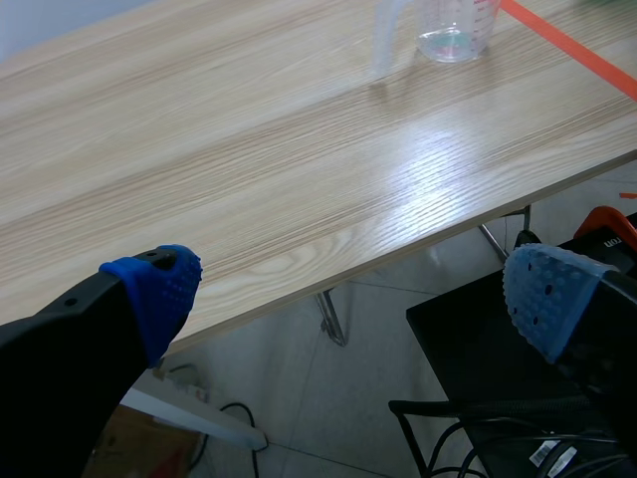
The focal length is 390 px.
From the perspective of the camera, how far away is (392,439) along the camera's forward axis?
882mm

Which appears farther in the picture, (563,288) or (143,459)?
(143,459)

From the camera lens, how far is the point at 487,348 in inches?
18.93

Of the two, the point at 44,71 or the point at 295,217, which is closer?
the point at 295,217

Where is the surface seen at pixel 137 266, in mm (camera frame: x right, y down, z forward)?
(-40, 4, 86)

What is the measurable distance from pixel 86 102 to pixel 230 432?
0.598 meters

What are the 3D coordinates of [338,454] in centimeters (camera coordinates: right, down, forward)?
(4.1, 47.4, 88.6)

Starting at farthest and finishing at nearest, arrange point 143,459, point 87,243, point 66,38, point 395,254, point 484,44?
point 143,459 > point 66,38 > point 484,44 > point 87,243 > point 395,254

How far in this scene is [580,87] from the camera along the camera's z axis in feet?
1.184

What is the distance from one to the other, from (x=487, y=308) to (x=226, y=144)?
0.377 metres

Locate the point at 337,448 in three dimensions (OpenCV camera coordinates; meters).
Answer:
(0.039, 0.464, 0.893)

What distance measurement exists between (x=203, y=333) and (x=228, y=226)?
97mm

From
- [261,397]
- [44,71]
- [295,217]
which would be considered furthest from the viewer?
[261,397]

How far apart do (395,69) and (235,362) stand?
861 millimetres

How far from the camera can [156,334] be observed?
94mm

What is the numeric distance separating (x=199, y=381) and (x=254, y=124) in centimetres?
83.3

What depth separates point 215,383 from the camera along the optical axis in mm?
1029

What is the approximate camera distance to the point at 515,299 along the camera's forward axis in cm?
10.5

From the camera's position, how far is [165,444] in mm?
812

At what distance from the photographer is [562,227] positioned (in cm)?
106.2

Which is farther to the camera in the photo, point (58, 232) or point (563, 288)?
point (58, 232)

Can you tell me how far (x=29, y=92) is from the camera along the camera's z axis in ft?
1.762

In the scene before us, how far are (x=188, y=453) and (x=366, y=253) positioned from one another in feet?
2.757
